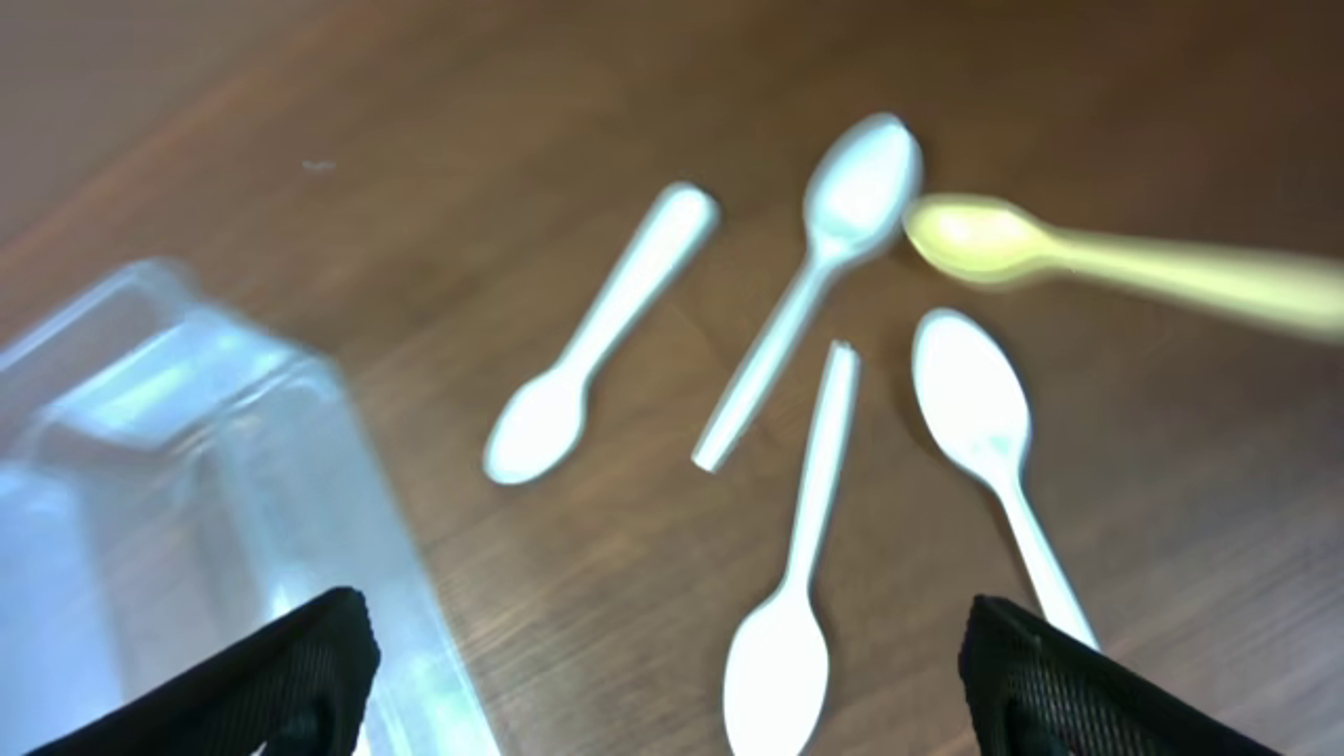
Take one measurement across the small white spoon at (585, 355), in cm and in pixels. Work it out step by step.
True size ≈ 16.3 cm
Endpoints: (501, 482), (697, 189)
Apparent size = √((697 − 501)² + (482 − 189)²) = 353 px
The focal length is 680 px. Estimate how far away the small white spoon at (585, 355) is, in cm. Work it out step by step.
Distance = focal length × true size ÷ apparent size = 680 × 16.3 ÷ 353 = 31.4 cm
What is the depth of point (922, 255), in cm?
29.0
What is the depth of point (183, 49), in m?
0.396
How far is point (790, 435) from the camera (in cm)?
28.5
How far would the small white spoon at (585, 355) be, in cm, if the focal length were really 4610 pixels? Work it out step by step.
Distance = focal length × true size ÷ apparent size = 4610 × 16.3 ÷ 353 = 212.9 cm
